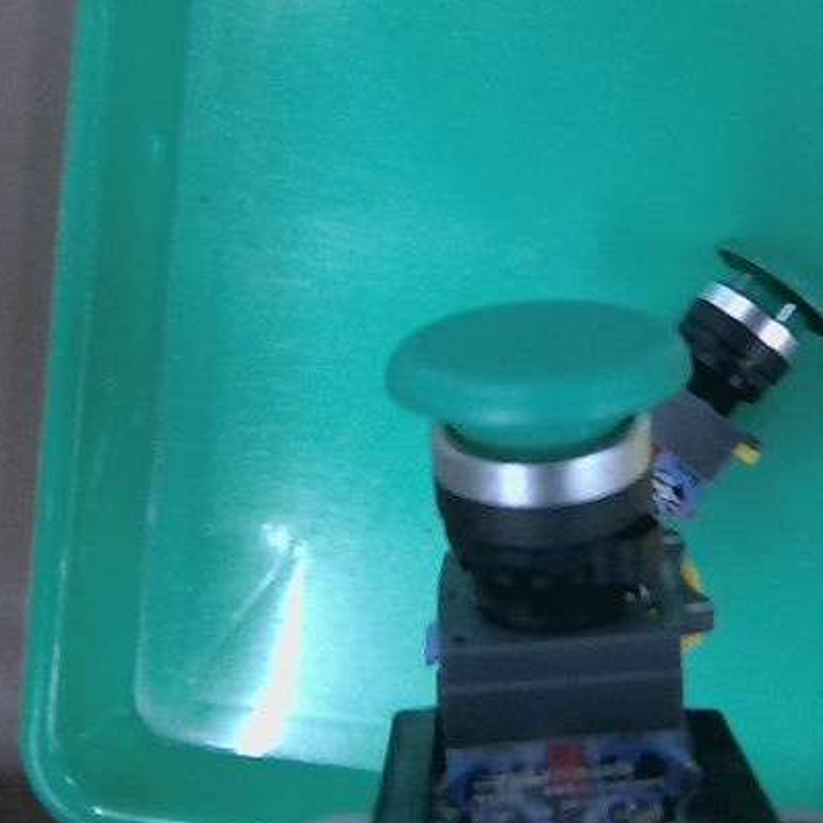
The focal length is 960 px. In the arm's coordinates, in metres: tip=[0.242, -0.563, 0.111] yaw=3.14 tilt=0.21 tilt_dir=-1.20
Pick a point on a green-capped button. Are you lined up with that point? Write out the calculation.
Green-capped button: at (534, 379)
Going straight down, the gripper lands at: (561, 659)
Error right in the picture ≈ 0.000 m
Error up in the picture ≈ 0.060 m
Picture right, in the arm's axes = (cos(yaw), sin(yaw)) = (cos(3.14), sin(3.14)) = (-1.000, 0.002)
Picture up, in the arm's axes = (-sin(yaw), cos(yaw)) = (-0.002, -1.000)
Move = error right · picture right + error up · picture up = 0.000 · (-1.000, 0.002) + 0.060 · (-0.002, -1.000) = (0.000, -0.060) m
Target = tip + move = (0.242, -0.563) + (0.000, -0.060) = (0.242, -0.623) m
Distance to move = √(0.000² + (-0.060)²) = 0.060 m
Lined up (within 0.02 m)? 0.060 ≥ 0.02, so no
